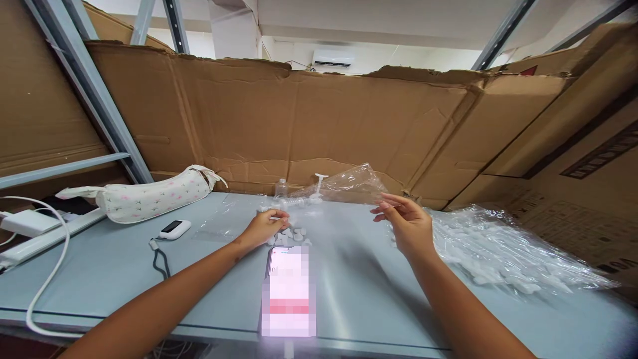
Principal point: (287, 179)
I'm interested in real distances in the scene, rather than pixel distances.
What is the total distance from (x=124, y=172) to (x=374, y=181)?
72.9 centimetres

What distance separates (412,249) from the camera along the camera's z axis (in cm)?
24.1

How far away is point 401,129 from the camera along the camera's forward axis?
0.429m

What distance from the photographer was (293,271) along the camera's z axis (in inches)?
12.14

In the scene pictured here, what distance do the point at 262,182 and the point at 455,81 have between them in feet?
1.917

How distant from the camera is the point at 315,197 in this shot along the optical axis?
20.39 inches

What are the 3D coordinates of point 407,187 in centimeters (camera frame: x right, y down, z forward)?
(39.6, 3.6, 52.0)

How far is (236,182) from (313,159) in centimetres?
28.1

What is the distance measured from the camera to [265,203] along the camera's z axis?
504 mm

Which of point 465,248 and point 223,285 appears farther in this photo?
point 465,248

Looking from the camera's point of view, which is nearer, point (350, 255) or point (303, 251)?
point (303, 251)

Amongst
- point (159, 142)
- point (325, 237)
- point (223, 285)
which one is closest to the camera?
point (223, 285)

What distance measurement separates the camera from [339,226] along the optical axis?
0.434 metres

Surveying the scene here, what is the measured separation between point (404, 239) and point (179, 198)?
0.506m

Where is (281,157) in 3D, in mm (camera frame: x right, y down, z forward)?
(-18, -92, 502)

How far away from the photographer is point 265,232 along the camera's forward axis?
0.989 feet

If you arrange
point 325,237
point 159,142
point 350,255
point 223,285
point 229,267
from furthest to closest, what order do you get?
point 159,142 > point 325,237 > point 350,255 > point 223,285 > point 229,267

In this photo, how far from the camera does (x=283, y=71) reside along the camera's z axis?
36.4 cm

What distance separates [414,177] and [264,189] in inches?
19.17

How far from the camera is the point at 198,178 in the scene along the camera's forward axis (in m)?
0.459

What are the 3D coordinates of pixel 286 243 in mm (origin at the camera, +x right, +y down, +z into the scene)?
(-2, 190, 354)

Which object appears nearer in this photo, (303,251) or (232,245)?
(232,245)

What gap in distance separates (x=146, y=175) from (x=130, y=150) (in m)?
0.112
